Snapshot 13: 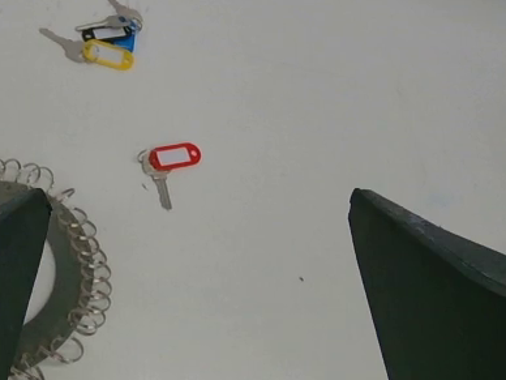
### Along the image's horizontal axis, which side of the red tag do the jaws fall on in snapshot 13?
Right

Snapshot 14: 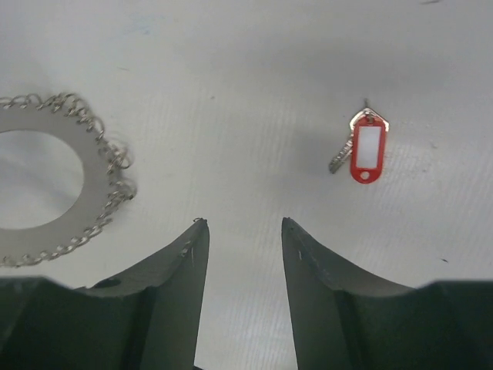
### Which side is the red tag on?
Right

